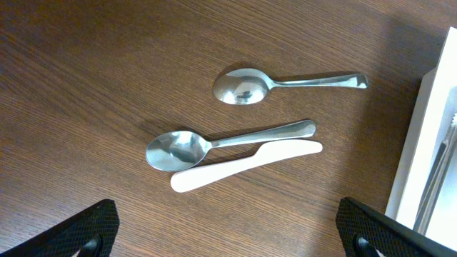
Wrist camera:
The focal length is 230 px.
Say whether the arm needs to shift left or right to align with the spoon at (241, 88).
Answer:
right
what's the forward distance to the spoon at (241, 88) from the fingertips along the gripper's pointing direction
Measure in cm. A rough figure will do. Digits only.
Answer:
19
